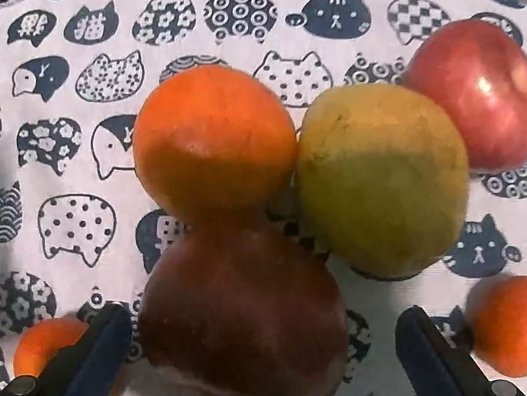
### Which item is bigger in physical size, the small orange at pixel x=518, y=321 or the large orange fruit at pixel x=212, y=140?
The large orange fruit.

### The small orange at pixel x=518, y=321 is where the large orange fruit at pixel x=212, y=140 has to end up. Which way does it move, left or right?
Right.

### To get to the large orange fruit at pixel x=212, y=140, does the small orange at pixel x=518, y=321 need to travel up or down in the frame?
Up.

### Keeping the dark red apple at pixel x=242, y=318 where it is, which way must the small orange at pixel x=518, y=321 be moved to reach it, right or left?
Left.

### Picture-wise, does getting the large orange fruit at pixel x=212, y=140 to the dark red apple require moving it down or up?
Down.

